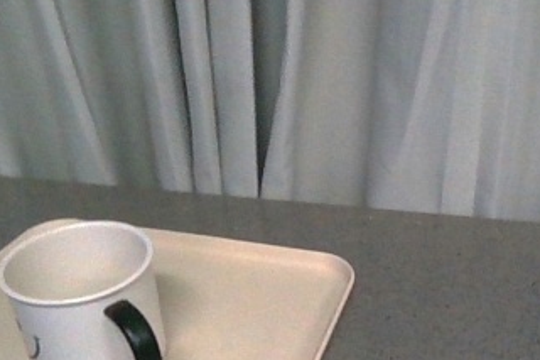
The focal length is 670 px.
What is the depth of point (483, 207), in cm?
65.4
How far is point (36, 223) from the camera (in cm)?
66.2
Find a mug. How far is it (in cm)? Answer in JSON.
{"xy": [80, 281], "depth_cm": 46.6}
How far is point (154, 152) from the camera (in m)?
0.703
